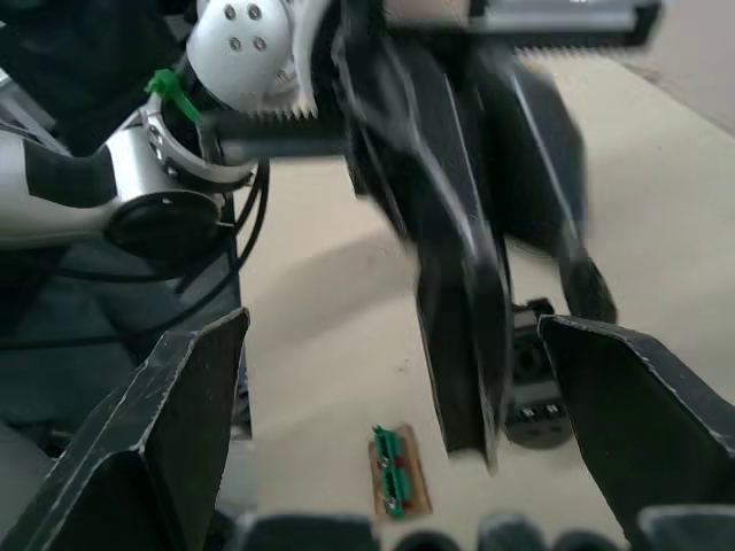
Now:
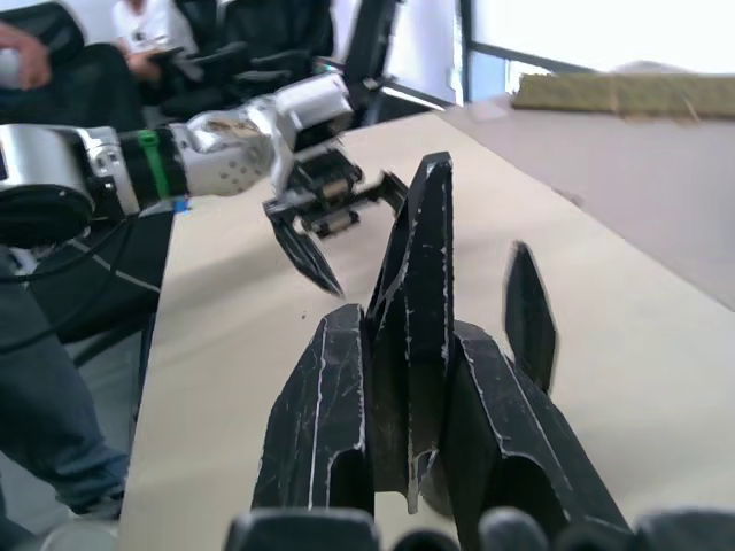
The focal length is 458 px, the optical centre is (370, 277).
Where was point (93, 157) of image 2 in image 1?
[149, 143]
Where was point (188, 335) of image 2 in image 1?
[272, 284]
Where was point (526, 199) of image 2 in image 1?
[590, 79]
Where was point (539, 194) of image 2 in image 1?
[605, 70]
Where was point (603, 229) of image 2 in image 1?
[682, 106]
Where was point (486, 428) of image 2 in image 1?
on the gripper
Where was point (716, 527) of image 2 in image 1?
on the gripper
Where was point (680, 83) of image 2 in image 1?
out of view
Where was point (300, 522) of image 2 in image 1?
on the gripper
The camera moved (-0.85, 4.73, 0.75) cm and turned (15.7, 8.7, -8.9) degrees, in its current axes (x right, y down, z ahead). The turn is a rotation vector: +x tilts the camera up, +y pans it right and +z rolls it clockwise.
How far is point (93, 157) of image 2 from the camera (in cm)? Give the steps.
In image 1: (149, 143)
Lens distortion: small
Without the rotation = (149, 143) rotated by (-15.7, -8.7, 8.9) degrees = (86, 228)
Shift in y = 228 - 157 = 71 px
Pixels from centre = 228 - 277 = -49 px
Depth = (focal length × move down - pixels from centre × move ahead) / shift = (458 × 4.73 - (-49) × 0.75) / 71 = (2166.34 - (-36.75)) / 71 = 2203.09 / 71 = 31.0 cm
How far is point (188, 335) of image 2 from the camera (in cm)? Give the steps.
In image 1: (272, 284)
Lens distortion: small
Without the rotation = (272, 284) rotated by (-15.7, -8.7, 8.9) degrees = (180, 394)
Shift in y = 394 - 335 = 59 px
Pixels from centre = 394 - 277 = 117 px
Depth = (focal length × move down - pixels from centre × move ahead) / shift = (458 × 4.73 - 117 × 0.75) / 59 = (2166.34 - 87.75) / 59 = 2078.59 / 59 = 35.2 cm
